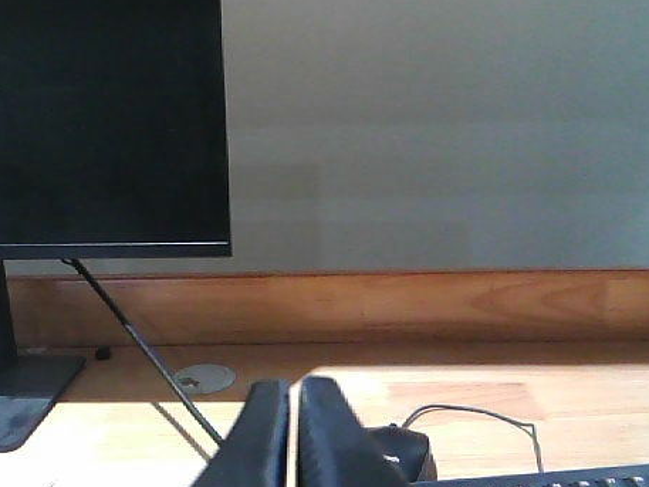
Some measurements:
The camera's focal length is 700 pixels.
**Question:** Relative to point <135, 399>, how far back does point <568, 323> sit?
[A] 29.0 centimeters
[B] 13.6 centimeters
[C] 131.5 centimeters
[D] 61.8 centimeters
**Answer:** [B] 13.6 centimeters

**Question:** Depth reading at point <537, 399>?
[A] 68.7 centimeters
[B] 111.3 centimeters
[C] 42.4 centimeters
**Answer:** [A] 68.7 centimeters

**Question:** Need depth of point <600, 413> from the camera.
[A] 125.7 centimeters
[B] 66.5 centimeters
**Answer:** [B] 66.5 centimeters

**Question:** Does point <30, 382> or point <240, 438> sit farther from the camera?
[A] point <240, 438>
[B] point <30, 382>
**Answer:** [B] point <30, 382>

**Question:** Depth of point <202, 375> from the viewer?
[A] 37.5 centimeters
[B] 141.7 centimeters
[C] 19.3 centimeters
[D] 72.9 centimeters
**Answer:** [D] 72.9 centimeters

**Question:** What is the direct line distance between point <135, 399> and point <240, 438>?
[A] 6.0 centimeters
[B] 13.1 centimeters
[C] 28.6 centimeters
[D] 62.4 centimeters
**Answer:** [D] 62.4 centimeters

**Question:** How much is the distance from point <600, 413> to point <202, 375>?
[A] 39.1 centimeters
[B] 159.7 centimeters
[C] 79.0 centimeters
**Answer:** [A] 39.1 centimeters

